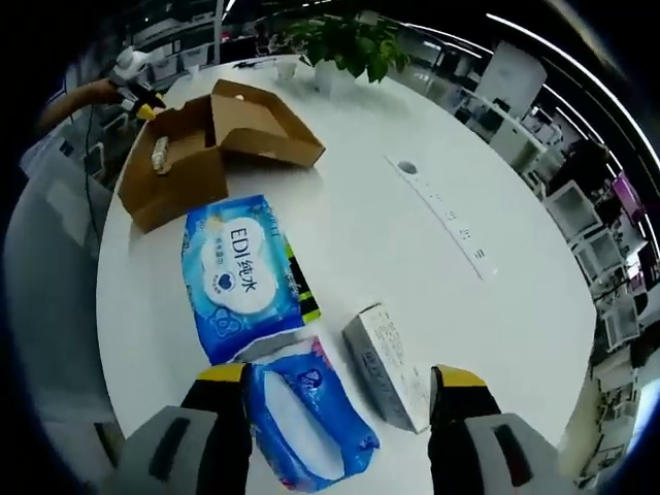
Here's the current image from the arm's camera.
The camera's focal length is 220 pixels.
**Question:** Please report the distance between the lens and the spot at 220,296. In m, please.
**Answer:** I'd estimate 0.182 meters.

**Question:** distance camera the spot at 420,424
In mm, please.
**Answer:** It's about 133 millimeters away.

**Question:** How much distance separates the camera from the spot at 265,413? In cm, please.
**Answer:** 12.1 centimeters, roughly.

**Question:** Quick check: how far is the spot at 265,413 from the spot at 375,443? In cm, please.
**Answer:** roughly 9.1 centimeters

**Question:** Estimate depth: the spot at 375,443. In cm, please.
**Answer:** Maybe 13.0 centimeters.

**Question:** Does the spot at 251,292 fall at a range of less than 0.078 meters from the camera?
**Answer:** no

